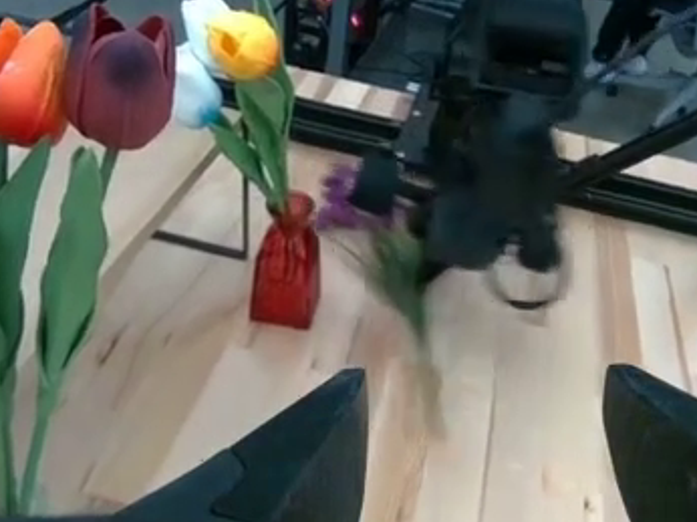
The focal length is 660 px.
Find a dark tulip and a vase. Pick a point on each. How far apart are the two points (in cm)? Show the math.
Dark tulip: pixel (117, 83), depth ≈ 21.6 cm
Vase: pixel (289, 258), depth ≈ 52.2 cm
Gap in the image plane ≈ 4.9 cm
Depth gap = 52.2 - 21.6 = 30.6 cm
Straight-line distance = √(gap in the image plane² + depth gap²) = √(4.9² + 30.6²) = 31.0 cm
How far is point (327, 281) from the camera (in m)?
0.608
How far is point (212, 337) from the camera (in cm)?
53.3
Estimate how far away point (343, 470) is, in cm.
8.5
